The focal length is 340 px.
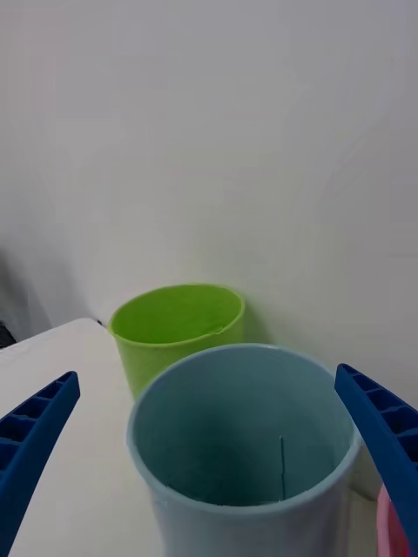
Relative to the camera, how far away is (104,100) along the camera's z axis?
532mm

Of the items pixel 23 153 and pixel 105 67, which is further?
pixel 23 153

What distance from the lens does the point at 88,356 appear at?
0.772 metres

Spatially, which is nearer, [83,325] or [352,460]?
[352,460]

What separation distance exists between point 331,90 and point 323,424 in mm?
277

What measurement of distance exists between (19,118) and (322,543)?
38.98 inches

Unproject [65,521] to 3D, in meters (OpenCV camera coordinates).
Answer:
(-0.170, 0.294, 0.412)

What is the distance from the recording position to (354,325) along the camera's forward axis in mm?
338

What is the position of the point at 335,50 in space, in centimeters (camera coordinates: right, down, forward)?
(10.2, -18.1, 26.5)

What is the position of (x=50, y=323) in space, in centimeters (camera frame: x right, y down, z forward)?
(-60.6, 16.6, 133.8)

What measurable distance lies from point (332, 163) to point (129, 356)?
0.916ft

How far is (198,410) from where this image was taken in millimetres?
328

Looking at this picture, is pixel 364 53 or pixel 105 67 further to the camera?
pixel 105 67

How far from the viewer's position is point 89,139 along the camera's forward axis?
24.01 inches

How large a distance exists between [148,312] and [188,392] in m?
0.188

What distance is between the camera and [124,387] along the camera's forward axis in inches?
25.51

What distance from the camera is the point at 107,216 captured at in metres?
0.665

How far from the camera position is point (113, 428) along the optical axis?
55.0 centimetres

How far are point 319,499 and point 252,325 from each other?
0.912 feet

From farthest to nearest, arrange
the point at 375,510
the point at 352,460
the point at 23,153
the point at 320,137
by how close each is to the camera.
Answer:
1. the point at 23,153
2. the point at 375,510
3. the point at 320,137
4. the point at 352,460

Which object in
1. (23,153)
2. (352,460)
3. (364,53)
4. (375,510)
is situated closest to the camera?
(352,460)

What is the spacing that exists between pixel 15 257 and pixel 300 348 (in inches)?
53.54

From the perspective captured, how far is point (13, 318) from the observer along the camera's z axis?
6.627 feet
